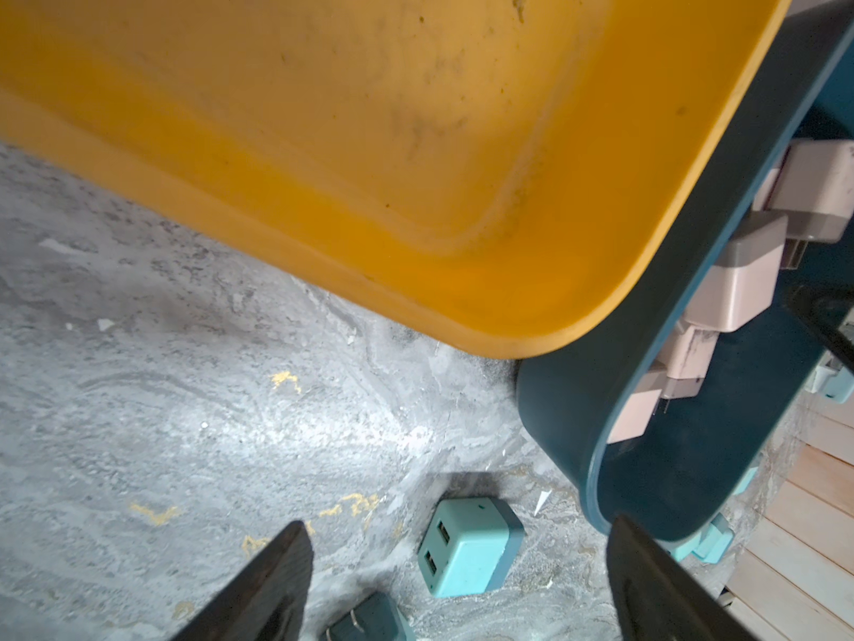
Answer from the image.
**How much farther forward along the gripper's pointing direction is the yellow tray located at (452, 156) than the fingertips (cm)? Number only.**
8.5

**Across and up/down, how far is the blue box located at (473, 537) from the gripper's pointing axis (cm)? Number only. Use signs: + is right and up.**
0.7, -8.1

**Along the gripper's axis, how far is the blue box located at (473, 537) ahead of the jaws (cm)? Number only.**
5.4

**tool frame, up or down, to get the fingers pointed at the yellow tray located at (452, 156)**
up

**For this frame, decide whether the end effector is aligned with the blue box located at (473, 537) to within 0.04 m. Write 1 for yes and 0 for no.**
0

